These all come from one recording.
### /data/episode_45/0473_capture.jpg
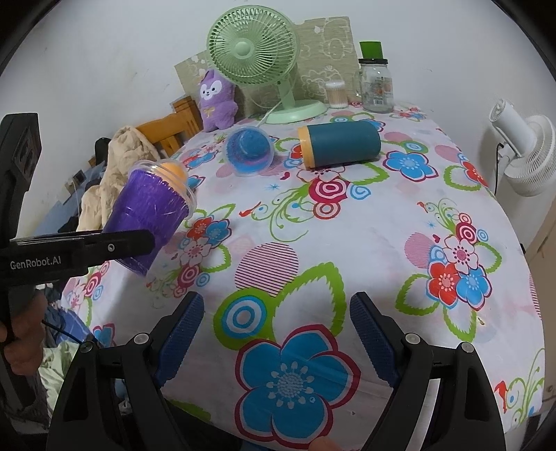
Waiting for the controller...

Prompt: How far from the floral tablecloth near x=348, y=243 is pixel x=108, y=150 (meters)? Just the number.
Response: 0.964

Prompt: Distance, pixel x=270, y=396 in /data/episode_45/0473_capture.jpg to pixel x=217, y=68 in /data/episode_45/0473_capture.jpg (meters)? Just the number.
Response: 0.604

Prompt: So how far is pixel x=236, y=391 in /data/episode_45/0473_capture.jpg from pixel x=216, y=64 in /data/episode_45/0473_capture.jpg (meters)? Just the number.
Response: 0.599

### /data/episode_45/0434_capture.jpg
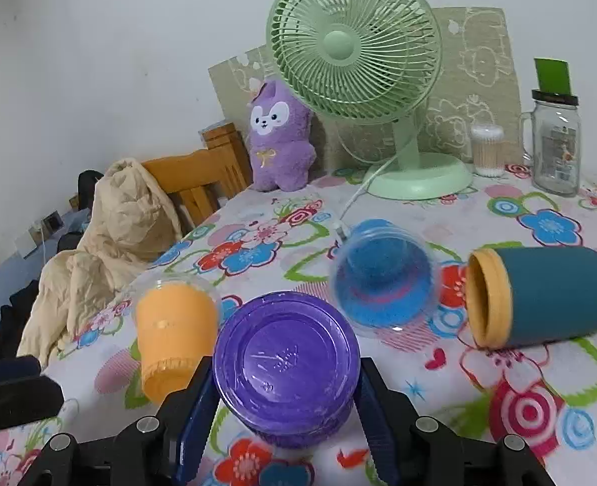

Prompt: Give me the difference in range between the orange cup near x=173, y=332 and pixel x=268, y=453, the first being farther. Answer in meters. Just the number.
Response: 0.037

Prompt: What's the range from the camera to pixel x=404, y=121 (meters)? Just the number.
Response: 0.403

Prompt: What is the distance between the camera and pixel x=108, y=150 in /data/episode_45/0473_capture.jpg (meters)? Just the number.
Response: 0.638

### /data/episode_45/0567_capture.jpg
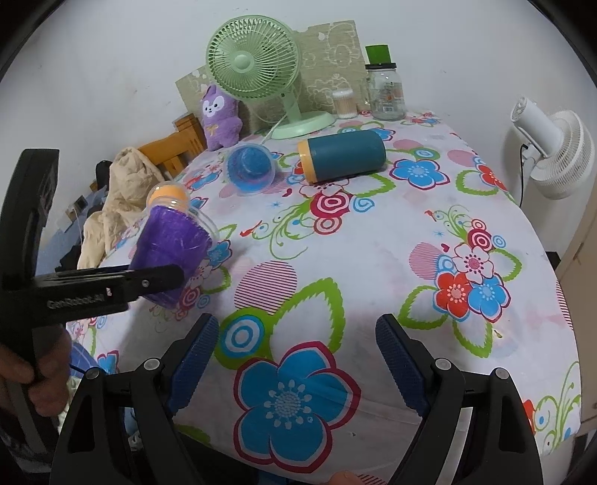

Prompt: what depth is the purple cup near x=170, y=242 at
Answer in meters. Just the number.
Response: 0.162

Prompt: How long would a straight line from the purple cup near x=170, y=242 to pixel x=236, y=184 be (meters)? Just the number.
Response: 0.196

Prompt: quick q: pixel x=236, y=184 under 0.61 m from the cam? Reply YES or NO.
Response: YES

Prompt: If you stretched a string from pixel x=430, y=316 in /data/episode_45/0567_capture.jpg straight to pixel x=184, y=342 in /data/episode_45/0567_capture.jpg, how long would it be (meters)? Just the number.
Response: 0.152

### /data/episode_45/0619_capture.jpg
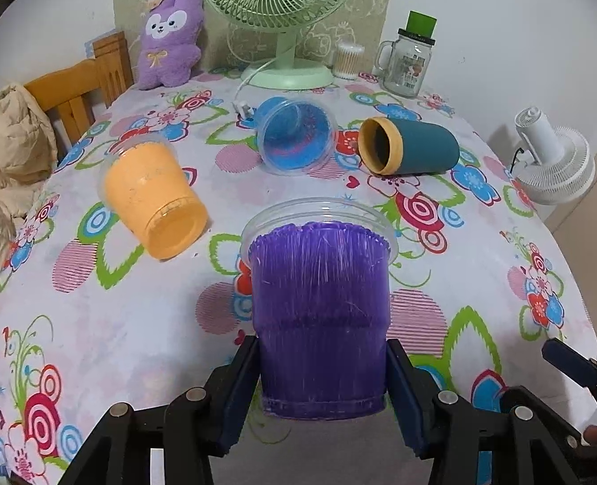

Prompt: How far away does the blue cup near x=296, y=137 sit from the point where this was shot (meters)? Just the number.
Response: 0.297

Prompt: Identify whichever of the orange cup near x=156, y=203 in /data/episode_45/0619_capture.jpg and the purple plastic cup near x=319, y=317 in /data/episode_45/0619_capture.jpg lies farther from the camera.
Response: orange cup

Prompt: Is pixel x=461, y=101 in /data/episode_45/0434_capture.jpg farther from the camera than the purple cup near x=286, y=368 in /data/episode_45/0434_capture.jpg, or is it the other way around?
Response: pixel x=461, y=101 in /data/episode_45/0434_capture.jpg

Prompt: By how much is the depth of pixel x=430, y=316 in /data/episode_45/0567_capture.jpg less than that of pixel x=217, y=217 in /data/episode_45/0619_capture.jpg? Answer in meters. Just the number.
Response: 0.089

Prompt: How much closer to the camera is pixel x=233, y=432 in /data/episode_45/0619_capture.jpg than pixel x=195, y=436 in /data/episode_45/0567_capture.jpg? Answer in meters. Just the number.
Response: 0.049

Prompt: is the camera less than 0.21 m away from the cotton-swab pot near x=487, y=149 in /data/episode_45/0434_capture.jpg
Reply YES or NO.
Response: NO

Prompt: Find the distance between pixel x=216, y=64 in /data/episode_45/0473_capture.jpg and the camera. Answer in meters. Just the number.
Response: 0.376

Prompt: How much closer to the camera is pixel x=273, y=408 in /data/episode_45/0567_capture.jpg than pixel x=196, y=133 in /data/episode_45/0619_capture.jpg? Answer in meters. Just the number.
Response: 0.188

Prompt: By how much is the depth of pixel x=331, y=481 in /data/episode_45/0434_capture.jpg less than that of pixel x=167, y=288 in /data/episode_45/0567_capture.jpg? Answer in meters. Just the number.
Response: 0.023

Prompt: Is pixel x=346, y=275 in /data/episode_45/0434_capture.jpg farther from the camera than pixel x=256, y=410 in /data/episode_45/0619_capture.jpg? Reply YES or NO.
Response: YES

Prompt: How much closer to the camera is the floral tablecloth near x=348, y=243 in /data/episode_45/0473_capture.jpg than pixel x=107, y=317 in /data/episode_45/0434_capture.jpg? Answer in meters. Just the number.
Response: 0.153

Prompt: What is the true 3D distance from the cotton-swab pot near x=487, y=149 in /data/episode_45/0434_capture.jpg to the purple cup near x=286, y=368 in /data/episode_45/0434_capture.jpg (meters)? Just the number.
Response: 0.452

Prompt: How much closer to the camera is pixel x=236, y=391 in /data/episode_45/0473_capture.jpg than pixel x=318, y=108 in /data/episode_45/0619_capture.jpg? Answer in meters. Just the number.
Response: 0.113

